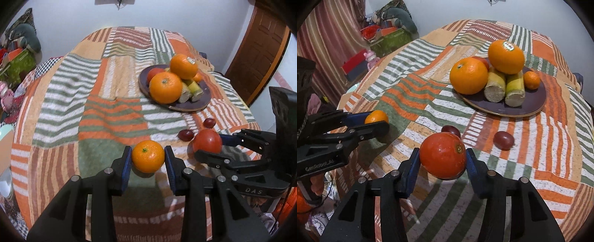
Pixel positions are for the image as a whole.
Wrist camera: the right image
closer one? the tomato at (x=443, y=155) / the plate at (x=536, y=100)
the tomato

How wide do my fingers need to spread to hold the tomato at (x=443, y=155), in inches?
1.7 inches

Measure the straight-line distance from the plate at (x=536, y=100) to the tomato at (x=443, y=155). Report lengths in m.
0.185 meters

